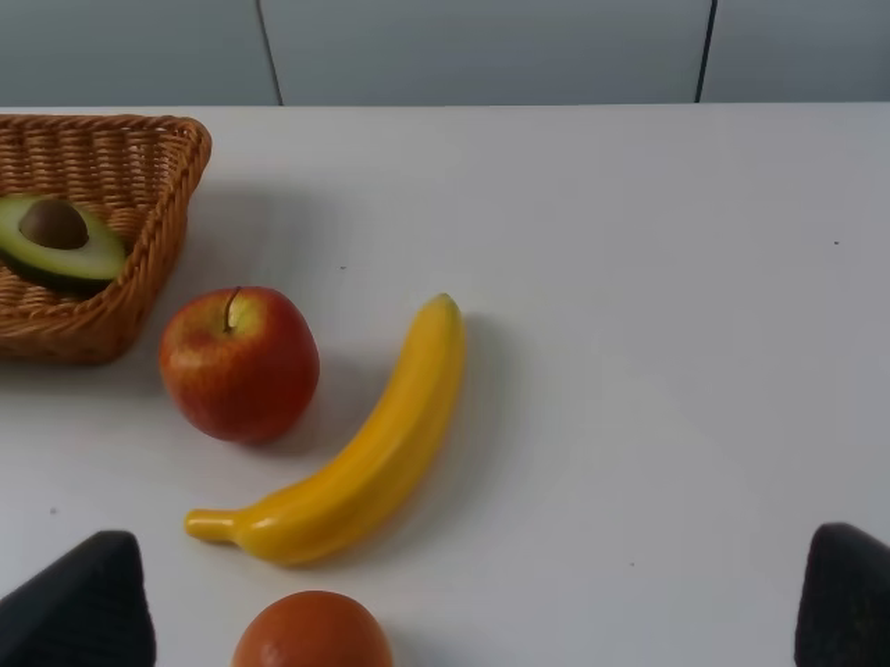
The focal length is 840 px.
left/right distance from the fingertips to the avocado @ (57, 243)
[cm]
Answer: Left: 22.2 cm.
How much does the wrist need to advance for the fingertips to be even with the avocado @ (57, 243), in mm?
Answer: About 368 mm.
